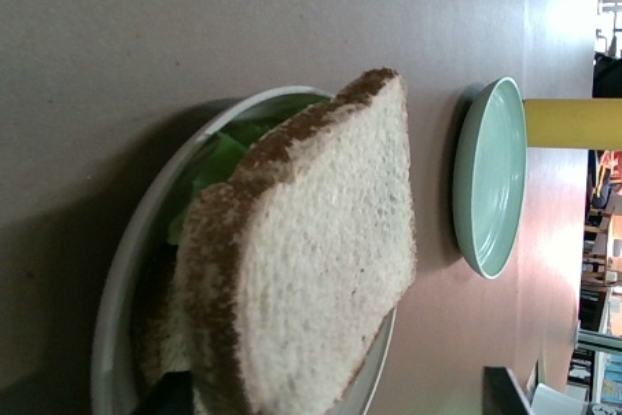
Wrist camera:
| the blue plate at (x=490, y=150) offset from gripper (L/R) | Right by 0.133 m |
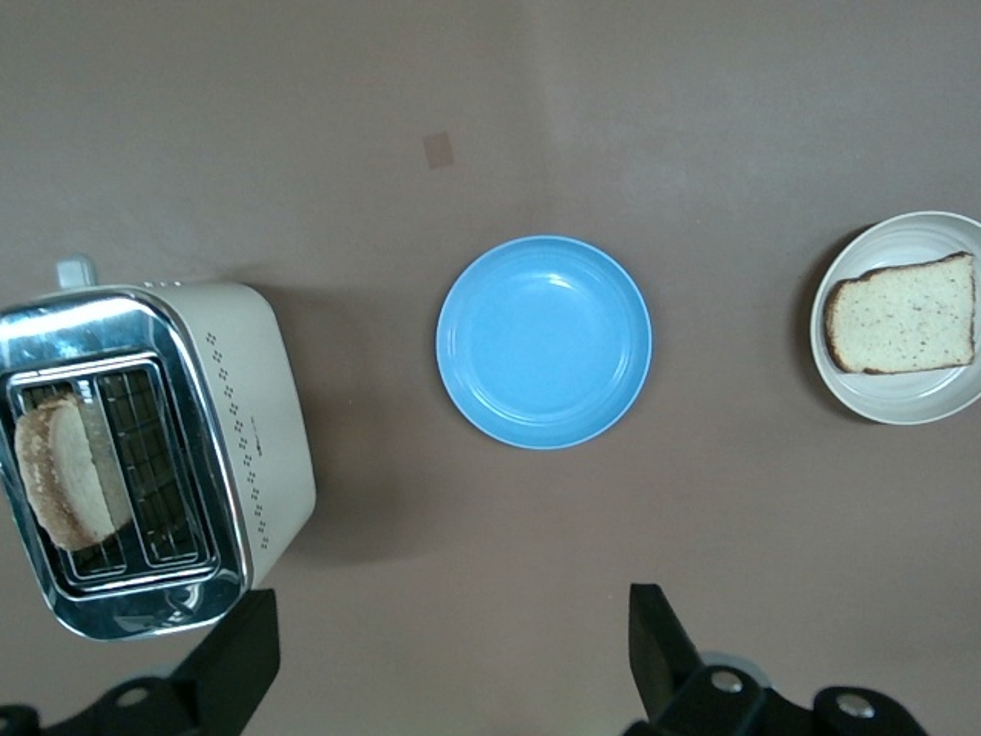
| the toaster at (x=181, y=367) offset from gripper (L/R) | Left by 0.198 m |
